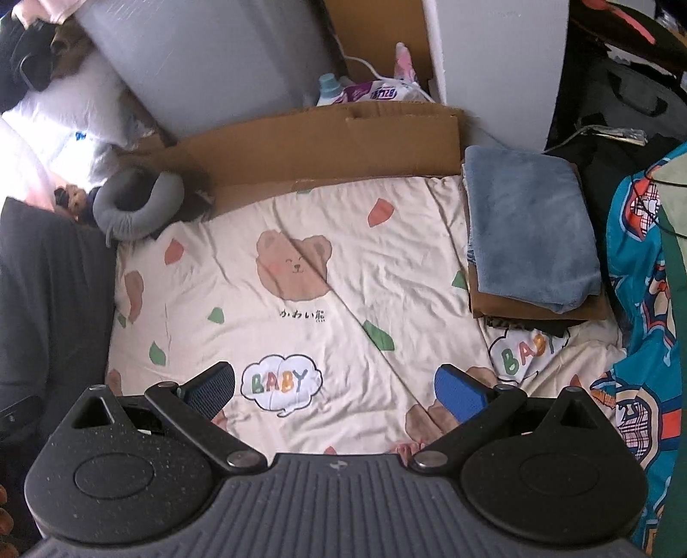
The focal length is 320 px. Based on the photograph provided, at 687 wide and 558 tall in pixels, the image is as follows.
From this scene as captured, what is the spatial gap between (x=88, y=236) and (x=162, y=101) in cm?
45.9

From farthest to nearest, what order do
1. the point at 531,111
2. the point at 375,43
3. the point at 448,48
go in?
the point at 375,43 > the point at 531,111 > the point at 448,48

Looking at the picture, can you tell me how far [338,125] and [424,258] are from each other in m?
0.349

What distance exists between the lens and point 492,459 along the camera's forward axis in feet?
0.179

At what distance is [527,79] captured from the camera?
16.71 inches

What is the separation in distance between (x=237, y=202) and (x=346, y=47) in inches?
22.05

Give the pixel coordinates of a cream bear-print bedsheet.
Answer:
[344,266]

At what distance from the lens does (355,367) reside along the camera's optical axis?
59.6 cm

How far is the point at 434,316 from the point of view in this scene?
592 mm

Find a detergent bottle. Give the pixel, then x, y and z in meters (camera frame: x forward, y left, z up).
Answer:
(329, 88), at (0.650, 0.032, 0.482)

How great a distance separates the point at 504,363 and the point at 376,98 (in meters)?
0.609

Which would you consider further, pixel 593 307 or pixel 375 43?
pixel 375 43

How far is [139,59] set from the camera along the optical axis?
1.659 ft

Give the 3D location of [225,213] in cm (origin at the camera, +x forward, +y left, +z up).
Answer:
(85.5, 33.5, 22.2)

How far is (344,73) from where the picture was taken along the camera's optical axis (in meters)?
0.789

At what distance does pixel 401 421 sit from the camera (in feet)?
1.766

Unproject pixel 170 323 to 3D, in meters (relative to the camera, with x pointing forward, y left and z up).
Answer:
(0.763, 0.459, -0.087)

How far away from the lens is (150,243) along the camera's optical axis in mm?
821

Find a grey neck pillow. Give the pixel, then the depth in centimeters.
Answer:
(138,206), 81.2 centimeters

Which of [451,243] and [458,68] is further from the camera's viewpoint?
[451,243]
